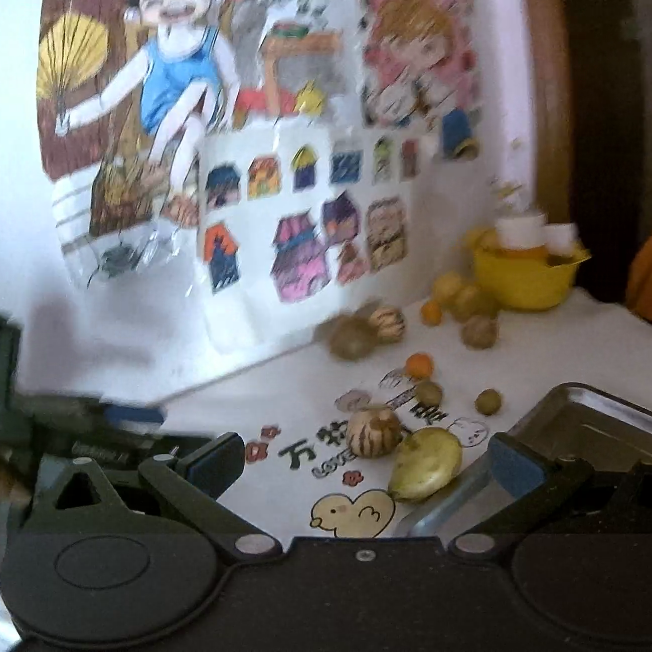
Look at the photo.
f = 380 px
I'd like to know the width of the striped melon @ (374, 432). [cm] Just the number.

5.3

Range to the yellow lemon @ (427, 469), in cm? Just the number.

28.1

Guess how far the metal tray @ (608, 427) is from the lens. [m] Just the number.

0.340

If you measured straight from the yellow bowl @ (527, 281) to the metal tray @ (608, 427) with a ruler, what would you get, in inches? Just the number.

10.2

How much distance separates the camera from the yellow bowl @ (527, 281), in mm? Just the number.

521

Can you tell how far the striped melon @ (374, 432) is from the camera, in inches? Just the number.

13.0

